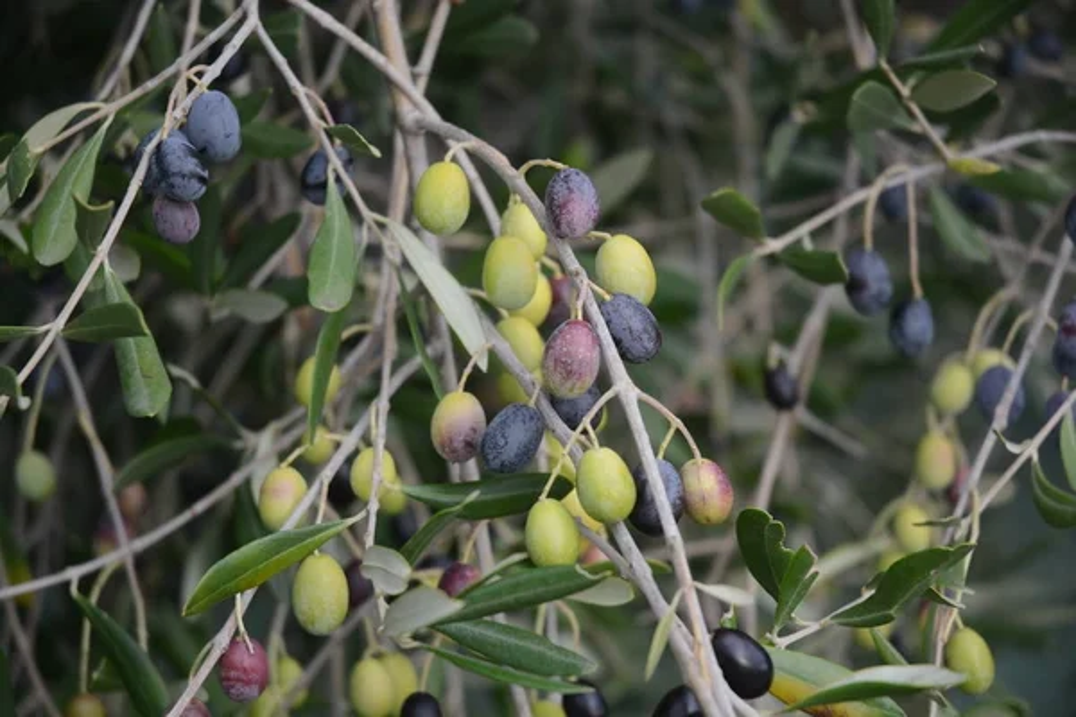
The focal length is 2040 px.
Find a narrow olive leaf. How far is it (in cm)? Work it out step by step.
Position in the image: (881, 685)
Endpoints: (786, 707), (965, 676)
Size in the image = √((965 − 786)² + (707 − 676)²) = 182 px
Real size ≈ 4.3 cm
Distance from the camera = focal length × real size ÷ size in the image = 2040 × 4.3 ÷ 182 = 48.2 cm
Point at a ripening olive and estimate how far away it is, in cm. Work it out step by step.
Position in the image: (320, 594)
Endpoints: (320, 552), (320, 633)
Size in the image = 633 − 552 = 81 px
Real size ≈ 2.1 cm
Distance from the camera = focal length × real size ÷ size in the image = 2040 × 2.1 ÷ 81 = 52.9 cm
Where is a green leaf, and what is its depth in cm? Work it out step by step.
Position in the image: (260, 563)
Endpoints: (183, 606), (359, 515)
Size in the image = √((359 − 183)² + (606 − 515)²) = 198 px
Real size ≈ 5.0 cm
Distance from the camera = focal length × real size ÷ size in the image = 2040 × 5.0 ÷ 198 = 51.5 cm
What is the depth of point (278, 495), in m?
0.56
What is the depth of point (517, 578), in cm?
51.1
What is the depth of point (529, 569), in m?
0.52
